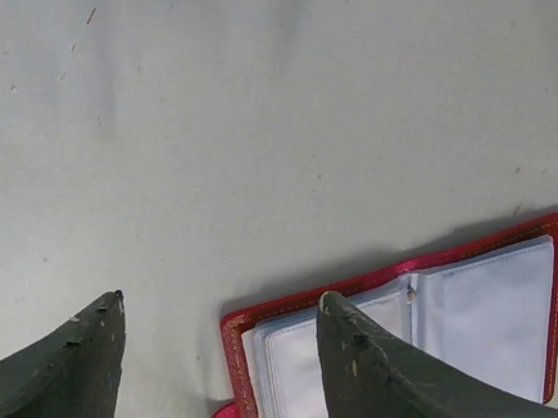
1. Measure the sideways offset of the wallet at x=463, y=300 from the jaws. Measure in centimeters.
right by 10.3 centimeters
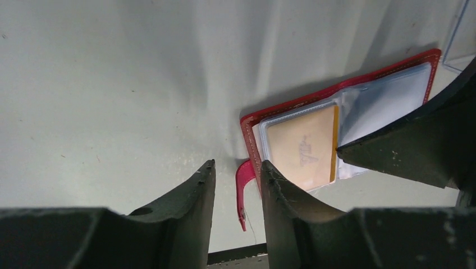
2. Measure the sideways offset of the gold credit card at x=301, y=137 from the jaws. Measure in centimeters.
right by 4.9 centimeters
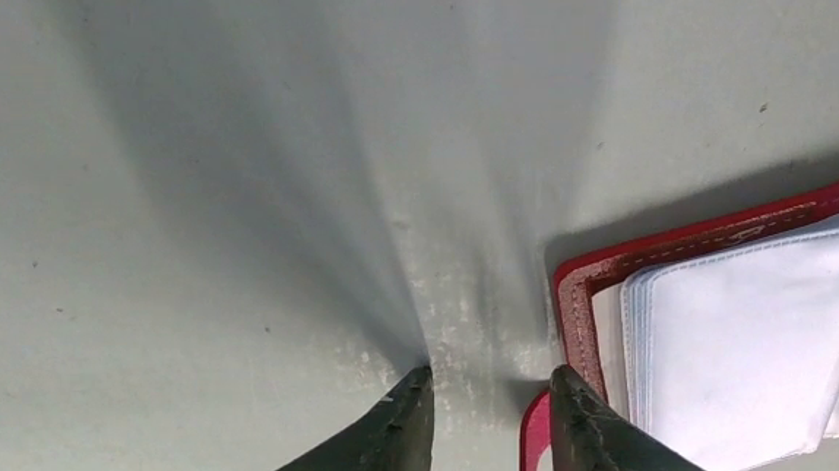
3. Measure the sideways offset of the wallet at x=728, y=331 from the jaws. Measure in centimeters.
right by 5.8 centimeters
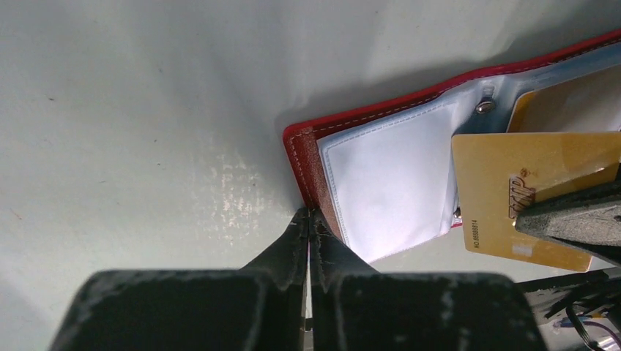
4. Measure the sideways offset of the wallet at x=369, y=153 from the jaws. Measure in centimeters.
right by 2.4 centimeters
